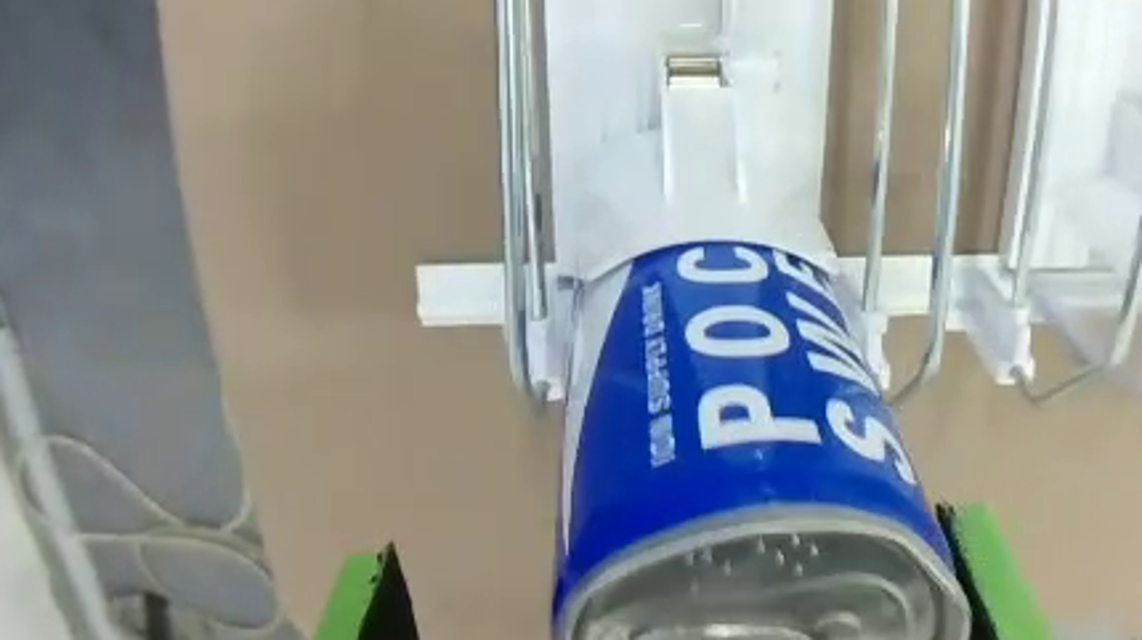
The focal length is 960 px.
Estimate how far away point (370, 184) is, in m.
0.231
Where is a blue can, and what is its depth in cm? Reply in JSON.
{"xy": [747, 479], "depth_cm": 10.6}
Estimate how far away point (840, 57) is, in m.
0.218
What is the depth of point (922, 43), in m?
0.217
